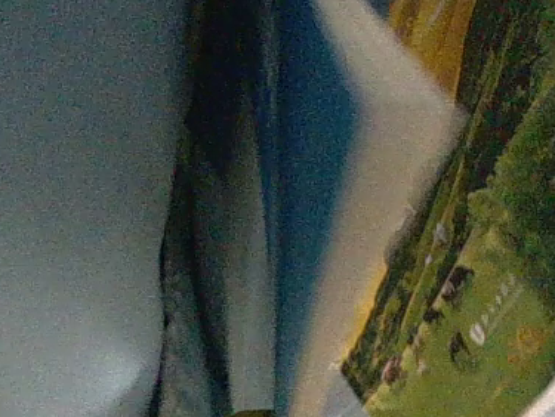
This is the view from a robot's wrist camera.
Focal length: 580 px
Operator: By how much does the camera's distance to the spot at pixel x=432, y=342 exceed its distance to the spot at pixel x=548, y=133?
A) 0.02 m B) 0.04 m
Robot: B
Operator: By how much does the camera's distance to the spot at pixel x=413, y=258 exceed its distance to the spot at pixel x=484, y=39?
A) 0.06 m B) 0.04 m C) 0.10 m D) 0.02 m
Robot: B
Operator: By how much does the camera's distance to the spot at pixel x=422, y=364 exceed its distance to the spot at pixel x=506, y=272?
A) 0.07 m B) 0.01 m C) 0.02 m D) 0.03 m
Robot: D
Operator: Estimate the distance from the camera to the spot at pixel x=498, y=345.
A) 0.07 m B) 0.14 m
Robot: B
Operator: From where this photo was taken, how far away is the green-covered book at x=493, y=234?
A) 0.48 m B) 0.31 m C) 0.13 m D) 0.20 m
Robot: C
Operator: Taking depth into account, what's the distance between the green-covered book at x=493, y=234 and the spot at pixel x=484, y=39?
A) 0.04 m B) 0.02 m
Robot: A
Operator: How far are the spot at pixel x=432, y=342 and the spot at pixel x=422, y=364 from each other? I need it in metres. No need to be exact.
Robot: 0.01 m
